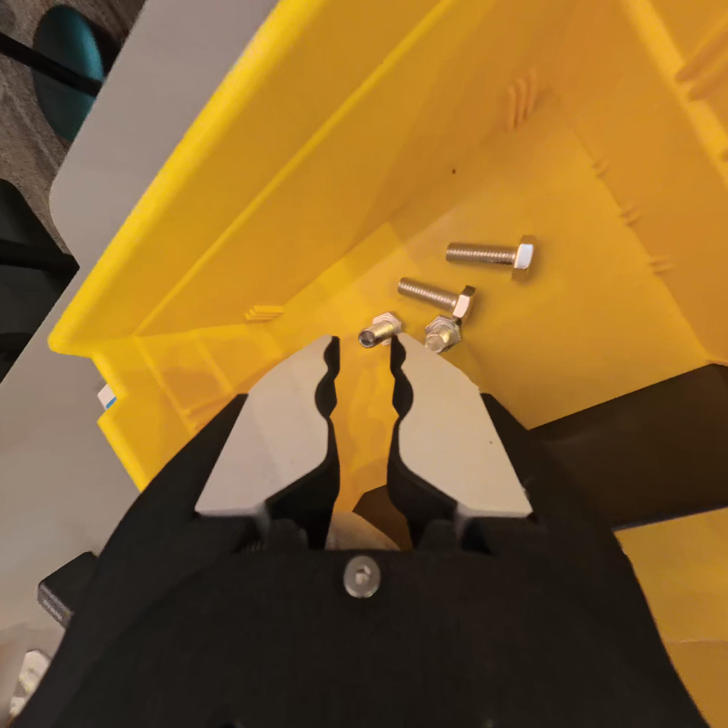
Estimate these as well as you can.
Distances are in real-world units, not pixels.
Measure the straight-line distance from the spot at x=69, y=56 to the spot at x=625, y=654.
1725 mm
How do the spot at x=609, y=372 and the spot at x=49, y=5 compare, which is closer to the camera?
the spot at x=609, y=372
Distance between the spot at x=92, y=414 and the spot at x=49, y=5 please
1687 mm
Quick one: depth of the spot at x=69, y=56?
993 mm
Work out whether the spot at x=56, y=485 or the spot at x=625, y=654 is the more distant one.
the spot at x=56, y=485
